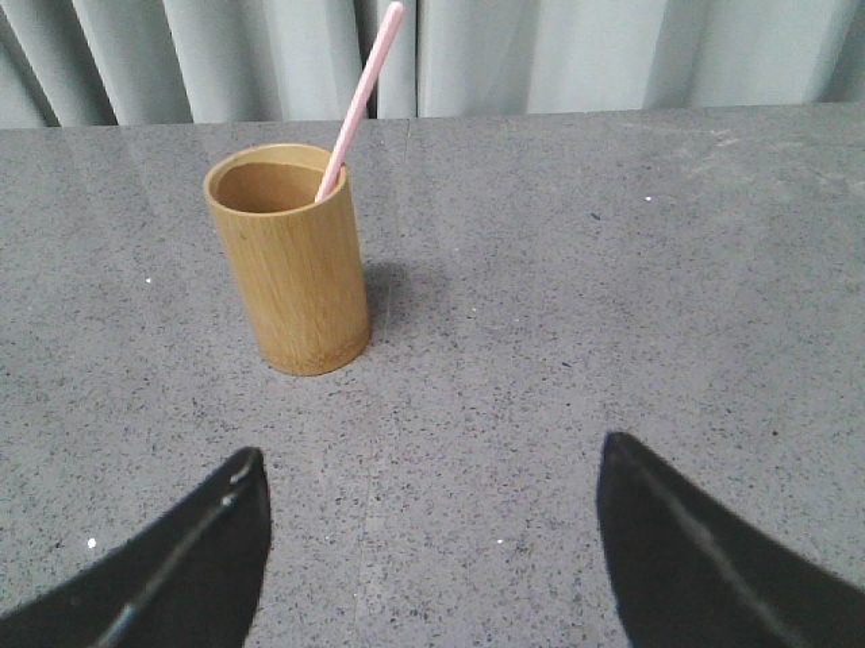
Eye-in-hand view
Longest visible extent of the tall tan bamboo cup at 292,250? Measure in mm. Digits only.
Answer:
147
